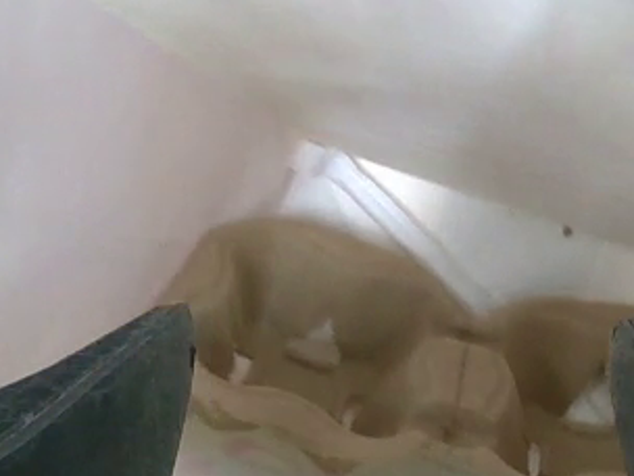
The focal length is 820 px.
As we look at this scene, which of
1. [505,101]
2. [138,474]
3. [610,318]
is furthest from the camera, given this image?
[610,318]

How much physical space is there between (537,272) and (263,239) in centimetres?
11.7

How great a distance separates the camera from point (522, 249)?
34.3 cm

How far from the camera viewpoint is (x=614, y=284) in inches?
13.08

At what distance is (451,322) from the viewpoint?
0.32 metres

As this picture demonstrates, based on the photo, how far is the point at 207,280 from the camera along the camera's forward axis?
0.983 ft

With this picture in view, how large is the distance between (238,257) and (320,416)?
75 millimetres

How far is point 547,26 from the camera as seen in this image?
0.564 ft

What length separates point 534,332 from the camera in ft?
1.03

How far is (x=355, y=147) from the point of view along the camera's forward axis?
13.41 inches

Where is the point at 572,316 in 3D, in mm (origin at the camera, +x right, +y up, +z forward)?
(101, -31, 315)

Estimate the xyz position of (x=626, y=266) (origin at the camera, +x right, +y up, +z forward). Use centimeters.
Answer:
(13.0, -1.2, 33.1)

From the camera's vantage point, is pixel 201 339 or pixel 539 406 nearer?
pixel 201 339

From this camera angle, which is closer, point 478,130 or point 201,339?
point 478,130

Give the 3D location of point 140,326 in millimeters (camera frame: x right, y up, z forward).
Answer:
(-29, -15, 138)

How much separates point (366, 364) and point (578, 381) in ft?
0.28

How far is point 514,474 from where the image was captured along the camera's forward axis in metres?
0.26

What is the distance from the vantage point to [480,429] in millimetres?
276

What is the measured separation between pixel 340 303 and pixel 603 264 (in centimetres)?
11.2

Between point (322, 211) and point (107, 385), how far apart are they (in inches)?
10.05

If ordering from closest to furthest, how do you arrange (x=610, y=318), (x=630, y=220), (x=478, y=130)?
(x=478, y=130)
(x=630, y=220)
(x=610, y=318)

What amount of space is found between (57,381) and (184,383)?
41 millimetres

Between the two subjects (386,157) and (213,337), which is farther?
(386,157)
